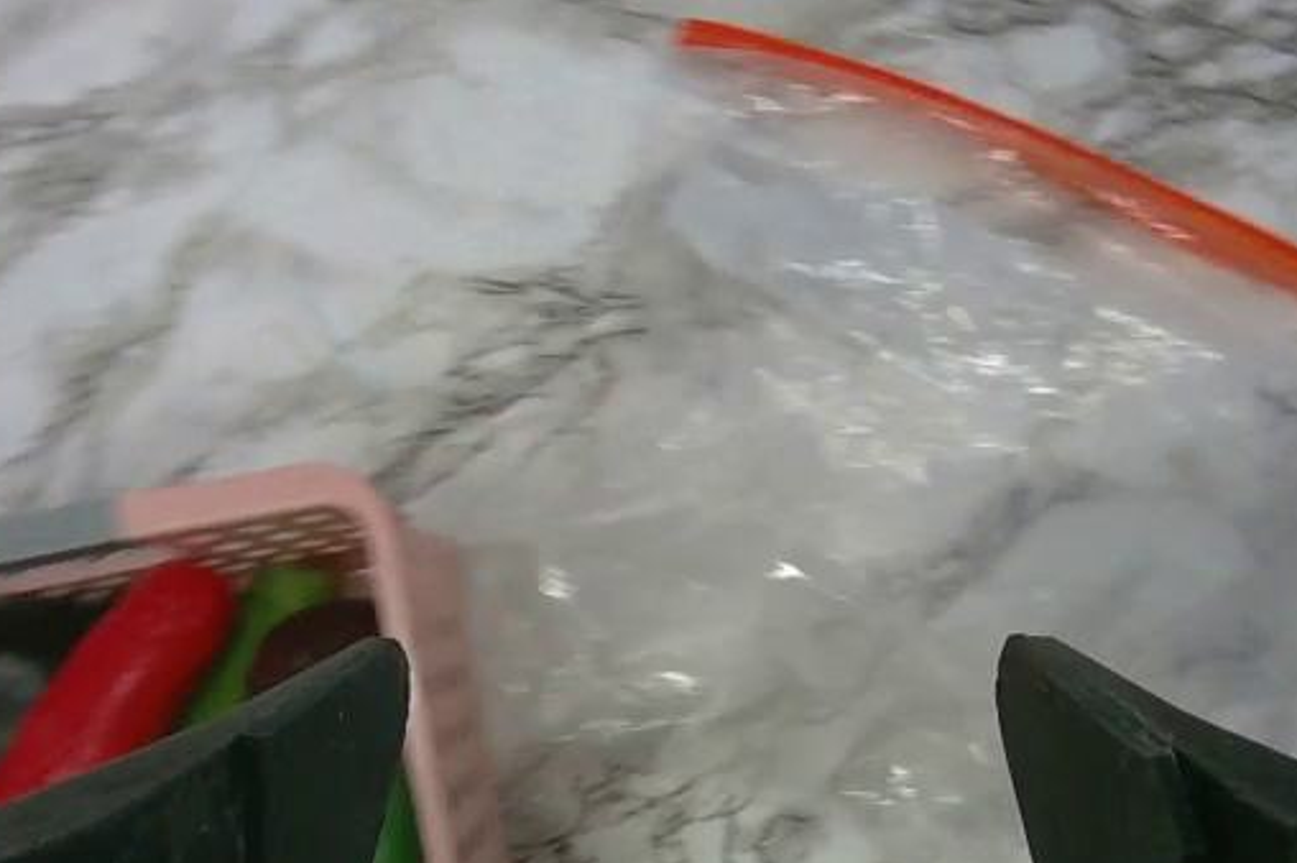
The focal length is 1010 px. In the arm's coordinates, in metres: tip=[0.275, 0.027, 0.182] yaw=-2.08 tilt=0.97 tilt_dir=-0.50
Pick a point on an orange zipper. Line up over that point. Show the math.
Orange zipper: at (1183, 220)
Where the gripper would land: (731, 640)
Gap right in the image: about 0.149 m
Gap up in the image: about 0.135 m
Image right, in the arm's axes = (cos(yaw), sin(yaw)) = (cos(-2.08), sin(-2.08)) = (-0.487, -0.873)
Image up, in the arm's axes = (-sin(yaw), cos(yaw)) = (0.873, -0.487)
Move = gap right * image right + gap up * image up = 0.149 * (-0.487, -0.873) + 0.135 * (0.873, -0.487) = (0.045, -0.196) m
Target = tip + move = (0.275, 0.027) + (0.045, -0.196) = (0.320, -0.169) m
Distance to move = sqrt(0.045^2 + (-0.196)^2) = 0.201 m
Lined up already (within 0.02 m)? 0.201 >= 0.02, so no
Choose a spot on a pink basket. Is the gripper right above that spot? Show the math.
Pink basket: at (325, 514)
Where the gripper would land: (731, 640)
Gap right in the image: about -0.099 m
Gap up in the image: about 0.033 m
Image right, in the arm's axes = (cos(yaw), sin(yaw)) = (cos(-2.08), sin(-2.08)) = (-0.487, -0.873)
Image up, in the arm's axes = (-sin(yaw), cos(yaw)) = (0.873, -0.487)
Move = gap right * image right + gap up * image up = -0.099 * (-0.487, -0.873) + 0.033 * (0.873, -0.487) = (0.077, 0.070) m
Target = tip + move = (0.275, 0.027) + (0.077, 0.070) = (0.352, 0.097) m
Distance to move = sqrt(0.077^2 + 0.070^2) = 0.104 m
Lined up (within 0.02 m)? 0.104 >= 0.02, so no
